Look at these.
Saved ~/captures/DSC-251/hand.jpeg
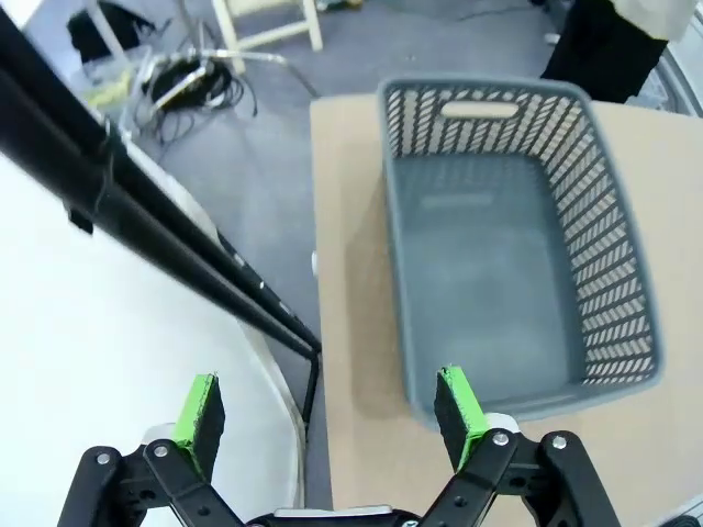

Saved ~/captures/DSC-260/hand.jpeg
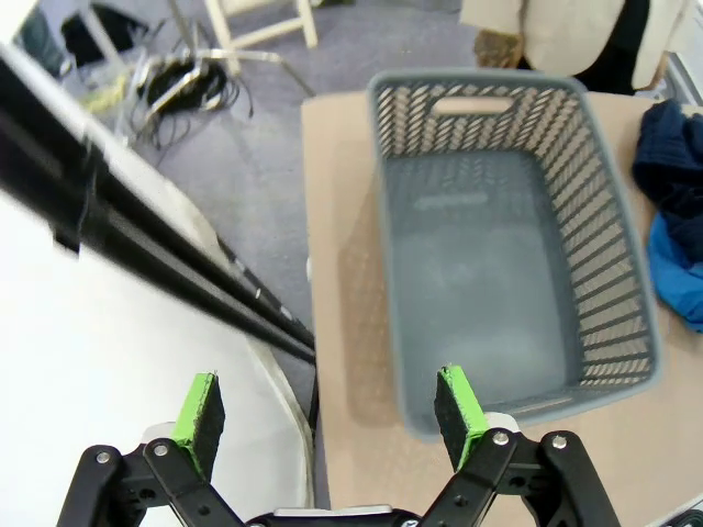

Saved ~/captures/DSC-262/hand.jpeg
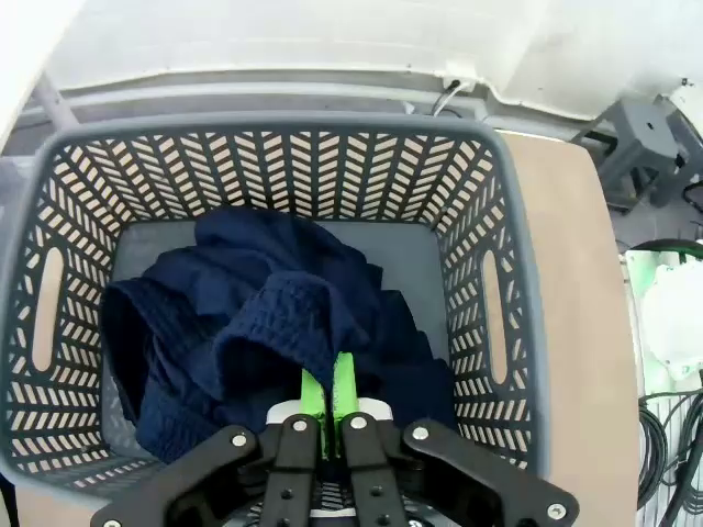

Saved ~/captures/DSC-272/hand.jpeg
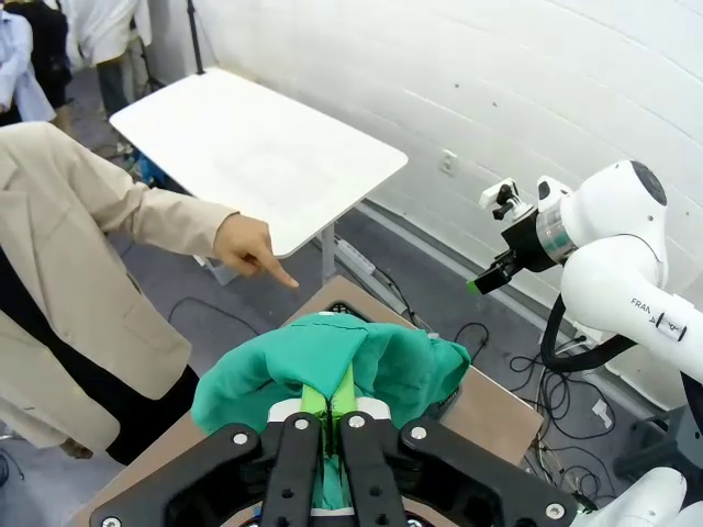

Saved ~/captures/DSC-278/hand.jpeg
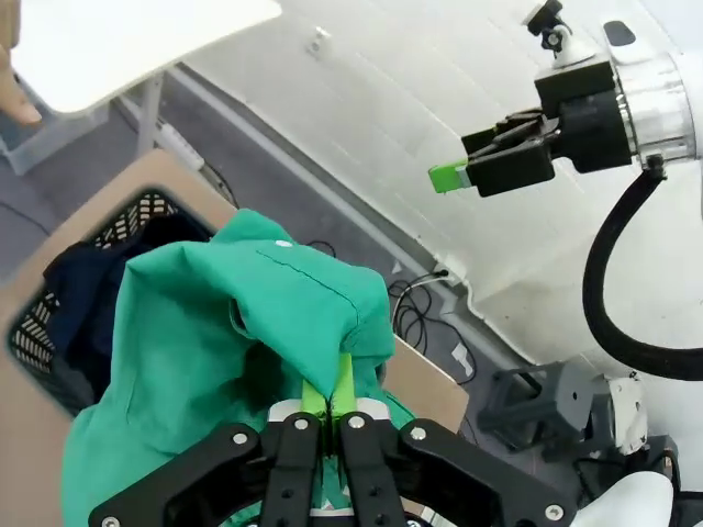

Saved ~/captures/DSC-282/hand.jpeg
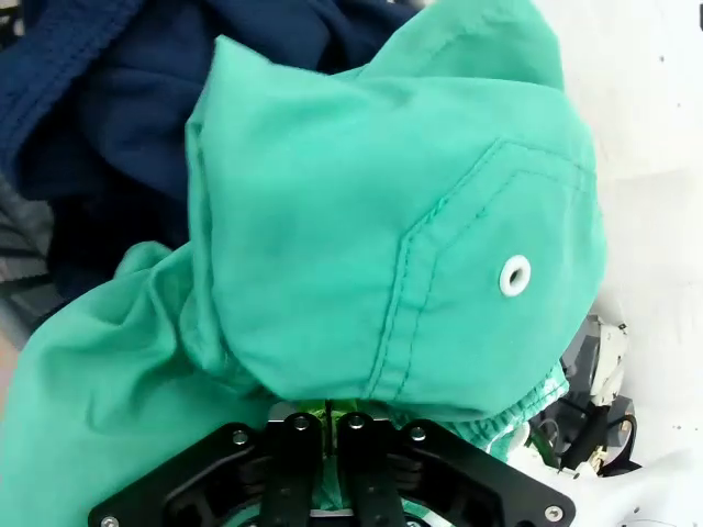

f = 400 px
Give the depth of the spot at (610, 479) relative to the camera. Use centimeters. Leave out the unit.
40.9
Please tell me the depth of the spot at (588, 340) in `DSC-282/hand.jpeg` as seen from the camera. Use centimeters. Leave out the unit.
156.5
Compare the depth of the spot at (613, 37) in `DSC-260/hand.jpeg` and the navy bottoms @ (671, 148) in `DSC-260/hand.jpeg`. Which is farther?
spot at (613, 37) in `DSC-260/hand.jpeg`
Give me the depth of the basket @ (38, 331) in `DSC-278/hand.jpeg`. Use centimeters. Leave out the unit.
28.7
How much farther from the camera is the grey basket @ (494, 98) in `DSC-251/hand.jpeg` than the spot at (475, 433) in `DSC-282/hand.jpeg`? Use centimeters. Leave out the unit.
24.1
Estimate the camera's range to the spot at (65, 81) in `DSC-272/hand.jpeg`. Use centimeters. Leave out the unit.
184.4
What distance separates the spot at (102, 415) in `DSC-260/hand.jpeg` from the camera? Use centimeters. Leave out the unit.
37.0
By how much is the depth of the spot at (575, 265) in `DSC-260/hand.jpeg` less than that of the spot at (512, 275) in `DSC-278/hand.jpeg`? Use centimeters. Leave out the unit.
117.1
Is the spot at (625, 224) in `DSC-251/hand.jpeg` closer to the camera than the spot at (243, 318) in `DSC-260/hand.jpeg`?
yes
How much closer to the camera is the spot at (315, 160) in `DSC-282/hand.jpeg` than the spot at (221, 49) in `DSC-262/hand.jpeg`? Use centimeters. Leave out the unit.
124.9
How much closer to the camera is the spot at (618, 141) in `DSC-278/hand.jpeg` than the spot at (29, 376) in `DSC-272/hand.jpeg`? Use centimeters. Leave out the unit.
28.0
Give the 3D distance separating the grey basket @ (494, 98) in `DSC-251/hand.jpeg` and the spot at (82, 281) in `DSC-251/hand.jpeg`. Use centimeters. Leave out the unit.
50.5
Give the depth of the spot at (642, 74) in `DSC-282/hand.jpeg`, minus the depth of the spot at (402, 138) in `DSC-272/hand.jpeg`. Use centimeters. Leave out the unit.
-102.3
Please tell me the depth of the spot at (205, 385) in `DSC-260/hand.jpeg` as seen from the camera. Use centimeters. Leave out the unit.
12.0
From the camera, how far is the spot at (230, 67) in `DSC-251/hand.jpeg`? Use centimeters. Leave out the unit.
167.0
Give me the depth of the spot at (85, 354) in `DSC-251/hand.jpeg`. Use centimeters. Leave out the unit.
37.3
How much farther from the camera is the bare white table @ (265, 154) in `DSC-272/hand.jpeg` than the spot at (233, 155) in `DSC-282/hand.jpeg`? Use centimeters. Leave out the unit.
118.4
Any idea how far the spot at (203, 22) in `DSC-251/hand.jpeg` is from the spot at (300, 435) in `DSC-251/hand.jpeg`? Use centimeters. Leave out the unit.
202.9
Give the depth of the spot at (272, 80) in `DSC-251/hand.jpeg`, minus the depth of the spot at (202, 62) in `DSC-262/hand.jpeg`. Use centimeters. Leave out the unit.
25.1
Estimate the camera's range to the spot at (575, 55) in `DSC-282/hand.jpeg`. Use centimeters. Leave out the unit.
97.7
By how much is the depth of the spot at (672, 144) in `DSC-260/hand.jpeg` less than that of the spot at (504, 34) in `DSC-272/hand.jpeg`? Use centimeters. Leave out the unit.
85.1
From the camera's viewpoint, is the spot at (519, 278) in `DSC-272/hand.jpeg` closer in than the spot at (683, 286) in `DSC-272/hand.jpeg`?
no
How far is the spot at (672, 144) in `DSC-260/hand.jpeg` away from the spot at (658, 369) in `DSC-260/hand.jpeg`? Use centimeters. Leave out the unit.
28.8
